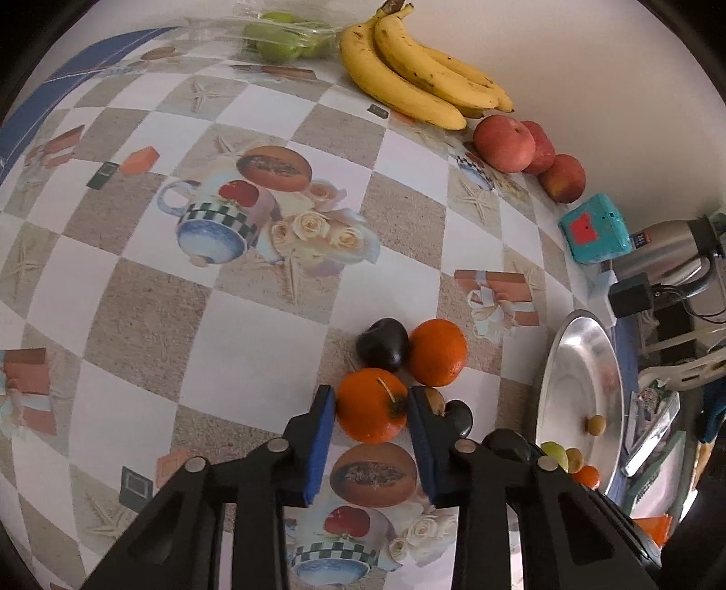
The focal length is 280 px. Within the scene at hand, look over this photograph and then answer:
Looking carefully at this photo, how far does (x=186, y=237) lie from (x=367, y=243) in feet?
0.361

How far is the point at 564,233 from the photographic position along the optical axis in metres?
0.305

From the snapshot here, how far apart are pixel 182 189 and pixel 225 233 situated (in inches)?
1.88

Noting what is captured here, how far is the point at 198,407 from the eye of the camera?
11.1 cm

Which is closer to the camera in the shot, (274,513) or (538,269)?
(274,513)

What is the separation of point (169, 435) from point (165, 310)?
0.063 meters

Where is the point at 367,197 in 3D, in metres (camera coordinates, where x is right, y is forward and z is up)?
(0.000, 0.179, 0.084)

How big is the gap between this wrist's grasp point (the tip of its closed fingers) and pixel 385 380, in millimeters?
16

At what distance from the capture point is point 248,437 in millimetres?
118

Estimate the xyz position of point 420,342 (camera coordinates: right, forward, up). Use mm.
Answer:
(27, 140, -12)

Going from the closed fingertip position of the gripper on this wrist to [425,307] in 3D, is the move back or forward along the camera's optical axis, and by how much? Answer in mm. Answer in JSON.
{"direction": "forward", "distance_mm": 45}

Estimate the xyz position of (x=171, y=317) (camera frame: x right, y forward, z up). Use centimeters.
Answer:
(-9.9, 11.6, 0.1)

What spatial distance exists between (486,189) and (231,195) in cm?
23.1

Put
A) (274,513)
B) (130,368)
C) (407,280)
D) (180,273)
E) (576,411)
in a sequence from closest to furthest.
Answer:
(274,513)
(130,368)
(180,273)
(407,280)
(576,411)

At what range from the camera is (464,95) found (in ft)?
0.662

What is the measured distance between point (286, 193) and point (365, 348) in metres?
0.107

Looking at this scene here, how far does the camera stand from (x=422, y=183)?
20.3 cm

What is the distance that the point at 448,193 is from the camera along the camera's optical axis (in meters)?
0.213

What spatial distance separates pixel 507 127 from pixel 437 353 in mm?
264

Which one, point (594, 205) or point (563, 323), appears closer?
point (563, 323)

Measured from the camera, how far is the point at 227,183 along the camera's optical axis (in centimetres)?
14.3

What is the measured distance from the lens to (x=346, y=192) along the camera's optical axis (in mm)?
174

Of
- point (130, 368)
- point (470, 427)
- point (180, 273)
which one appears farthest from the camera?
point (470, 427)

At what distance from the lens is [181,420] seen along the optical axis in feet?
0.348

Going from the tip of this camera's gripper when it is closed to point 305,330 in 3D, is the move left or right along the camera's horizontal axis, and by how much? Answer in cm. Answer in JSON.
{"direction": "left", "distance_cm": 3.2}

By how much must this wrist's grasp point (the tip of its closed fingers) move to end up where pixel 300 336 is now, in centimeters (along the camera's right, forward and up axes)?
(-3.5, 1.0, 2.6)

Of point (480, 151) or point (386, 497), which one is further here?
point (480, 151)
